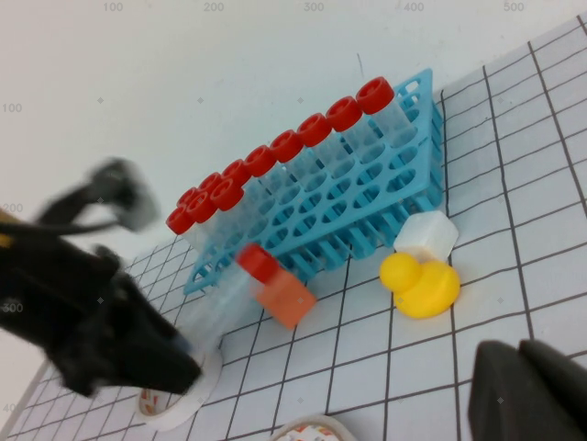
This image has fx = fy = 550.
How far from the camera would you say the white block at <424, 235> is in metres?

0.39 m.

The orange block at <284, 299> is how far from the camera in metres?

0.45 m.

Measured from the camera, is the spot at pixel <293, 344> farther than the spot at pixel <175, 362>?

Yes.

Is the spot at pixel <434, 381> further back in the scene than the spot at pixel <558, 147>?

No.

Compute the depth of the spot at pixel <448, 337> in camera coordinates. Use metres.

0.35 m.

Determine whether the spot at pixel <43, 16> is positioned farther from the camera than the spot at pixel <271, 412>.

Yes.

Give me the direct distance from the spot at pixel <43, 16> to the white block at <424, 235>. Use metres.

0.51 m.

